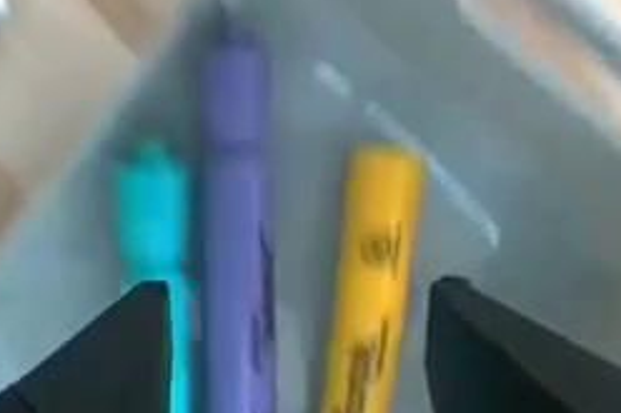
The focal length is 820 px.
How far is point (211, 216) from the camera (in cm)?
18.9
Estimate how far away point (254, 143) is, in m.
0.188
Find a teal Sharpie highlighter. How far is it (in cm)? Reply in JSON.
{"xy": [153, 176], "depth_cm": 18.1}
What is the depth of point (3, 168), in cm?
20.5
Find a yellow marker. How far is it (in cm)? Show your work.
Pixel: (386, 168)
Endpoints: (327, 379), (394, 387)
Span in pixels = √((394 − 327)² + (387 − 379)²) = 67 px
Real span ≈ 1.7 cm
Distance = focal length × real span ÷ span in pixels = 820 × 1.7 ÷ 67 = 20.8 cm
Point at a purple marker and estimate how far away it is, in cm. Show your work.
Pixel: (236, 281)
Endpoints: (204, 277), (271, 277)
Span in pixels = 271 − 204 = 67 px
Real span ≈ 1.6 cm
Distance = focal length × real span ÷ span in pixels = 820 × 1.6 ÷ 67 = 19.6 cm
